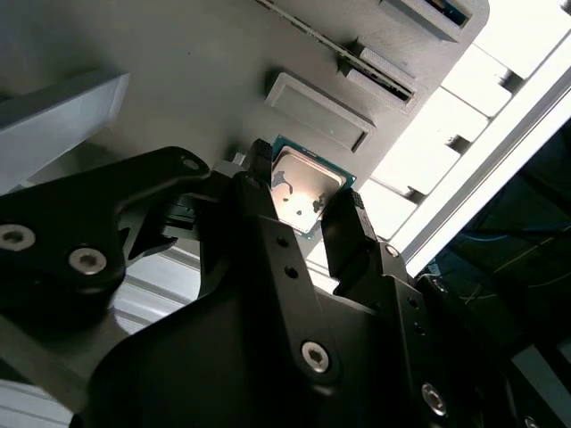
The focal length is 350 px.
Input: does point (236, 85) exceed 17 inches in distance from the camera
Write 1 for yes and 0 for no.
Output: 0
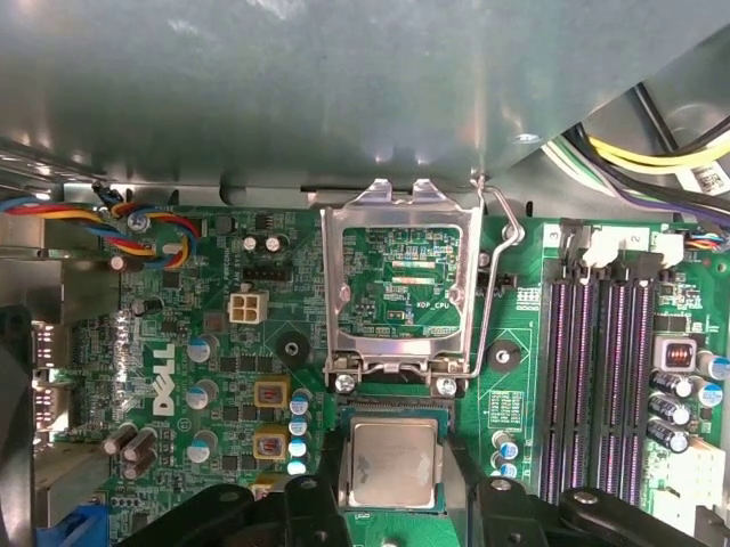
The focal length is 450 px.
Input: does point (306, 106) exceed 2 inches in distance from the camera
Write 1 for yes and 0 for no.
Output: 1
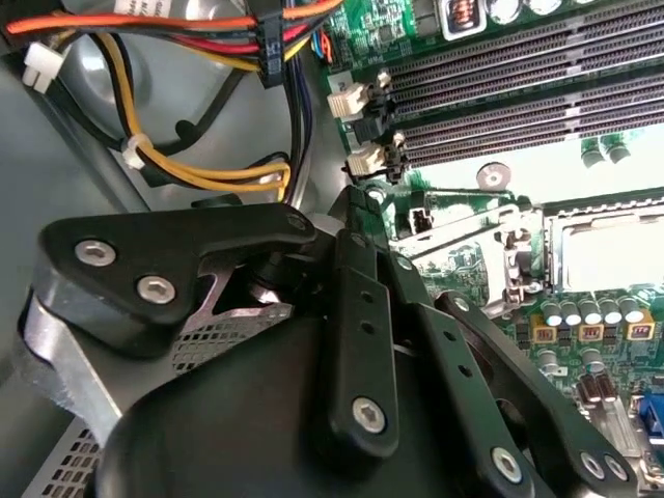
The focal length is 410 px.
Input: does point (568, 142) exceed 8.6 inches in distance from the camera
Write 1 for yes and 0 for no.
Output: 0
